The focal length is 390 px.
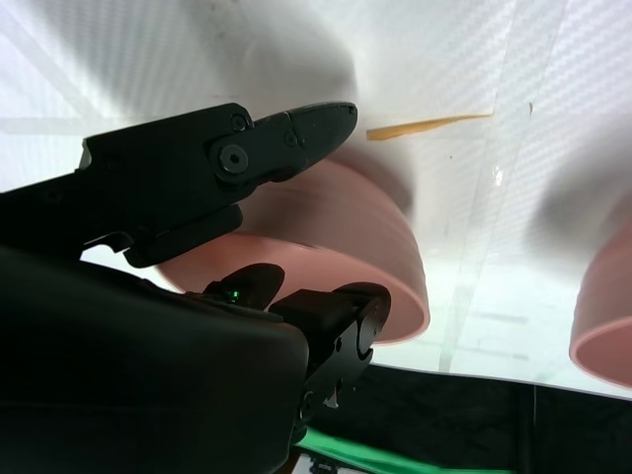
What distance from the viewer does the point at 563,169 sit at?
0.488 ft

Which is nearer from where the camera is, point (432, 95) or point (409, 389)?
point (432, 95)

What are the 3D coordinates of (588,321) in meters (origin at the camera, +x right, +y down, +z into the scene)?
(0.113, 0.034, 0.162)

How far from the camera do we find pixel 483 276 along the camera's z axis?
0.236 m

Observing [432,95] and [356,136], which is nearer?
[432,95]

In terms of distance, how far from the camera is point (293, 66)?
0.447 feet

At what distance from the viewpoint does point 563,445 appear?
22.95 inches

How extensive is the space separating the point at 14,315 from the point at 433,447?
2.433 ft

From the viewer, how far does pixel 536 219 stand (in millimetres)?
178

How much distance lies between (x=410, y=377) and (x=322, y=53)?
0.692 meters

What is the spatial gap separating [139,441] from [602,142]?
0.161 meters

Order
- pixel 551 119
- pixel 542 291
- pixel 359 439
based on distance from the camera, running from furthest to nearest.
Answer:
pixel 359 439 > pixel 542 291 > pixel 551 119

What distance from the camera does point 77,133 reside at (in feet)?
0.656

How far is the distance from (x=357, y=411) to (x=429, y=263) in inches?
22.76

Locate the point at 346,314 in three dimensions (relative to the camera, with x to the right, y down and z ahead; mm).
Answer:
(8, 23, 118)

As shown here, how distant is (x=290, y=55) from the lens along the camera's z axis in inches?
5.24

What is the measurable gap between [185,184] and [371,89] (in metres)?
0.083

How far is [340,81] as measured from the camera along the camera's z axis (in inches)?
5.41

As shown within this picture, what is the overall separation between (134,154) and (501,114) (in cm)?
11.8

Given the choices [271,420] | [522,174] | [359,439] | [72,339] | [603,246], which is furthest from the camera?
[359,439]

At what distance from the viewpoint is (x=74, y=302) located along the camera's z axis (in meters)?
0.056

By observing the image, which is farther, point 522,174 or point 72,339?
point 522,174

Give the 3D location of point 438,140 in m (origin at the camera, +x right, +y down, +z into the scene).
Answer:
(0.046, -0.038, 0.150)
